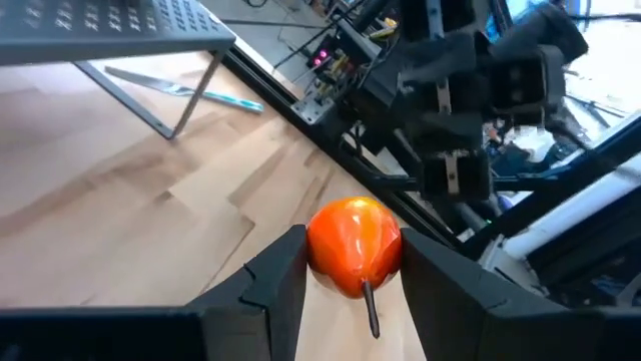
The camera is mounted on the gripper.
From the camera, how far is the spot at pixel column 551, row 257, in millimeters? About 3794 millimeters.
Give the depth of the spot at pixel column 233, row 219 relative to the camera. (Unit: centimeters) About 33.9 centimeters.
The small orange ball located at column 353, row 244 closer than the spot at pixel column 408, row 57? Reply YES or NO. YES.
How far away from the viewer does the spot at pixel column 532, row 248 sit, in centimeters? About 390.1 centimeters.
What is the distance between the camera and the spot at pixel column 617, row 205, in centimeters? About 349.4 centimeters.
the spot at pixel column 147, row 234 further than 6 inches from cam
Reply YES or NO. YES.
